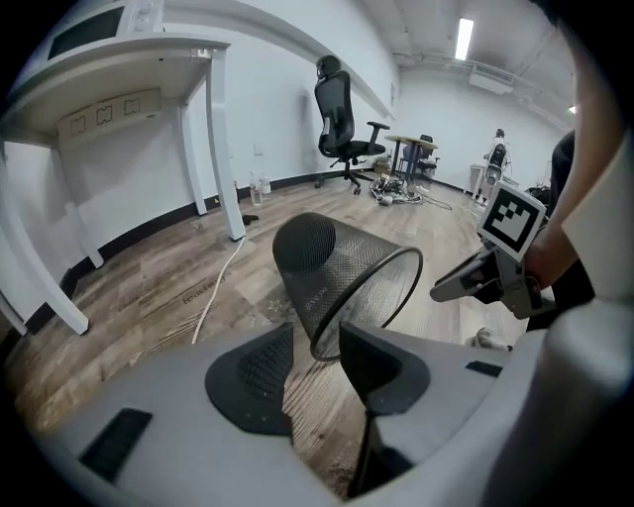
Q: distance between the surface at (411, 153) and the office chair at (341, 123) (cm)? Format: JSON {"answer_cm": 203.2}
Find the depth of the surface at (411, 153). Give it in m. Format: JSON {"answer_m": 2.152}
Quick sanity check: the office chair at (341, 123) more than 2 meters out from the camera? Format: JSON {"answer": false}
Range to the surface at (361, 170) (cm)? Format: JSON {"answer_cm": 271.4}
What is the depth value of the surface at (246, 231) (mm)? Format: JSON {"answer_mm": 664}
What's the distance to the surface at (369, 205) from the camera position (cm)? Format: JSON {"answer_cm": 103.2}
